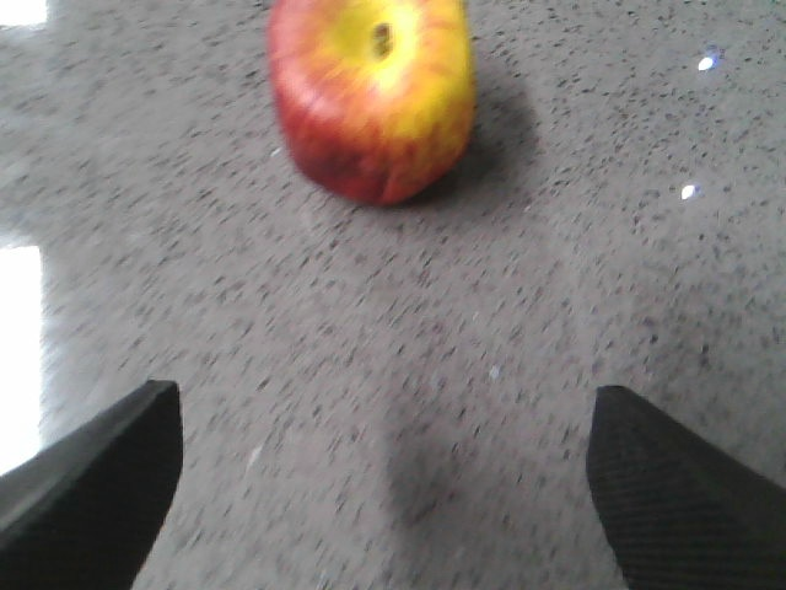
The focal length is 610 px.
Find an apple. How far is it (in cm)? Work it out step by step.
Location: (372, 76)
Edge pixels: (275, 102), (474, 102)
Size in pixels = 474 − 275 = 199 px
Actual size ≈ 5.6 cm
Depth = focal length × actual size ÷ size in pixels = 610 × 5.6 ÷ 199 = 17.2 cm
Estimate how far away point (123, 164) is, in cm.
22.3
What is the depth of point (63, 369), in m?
0.202
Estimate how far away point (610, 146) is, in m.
0.233
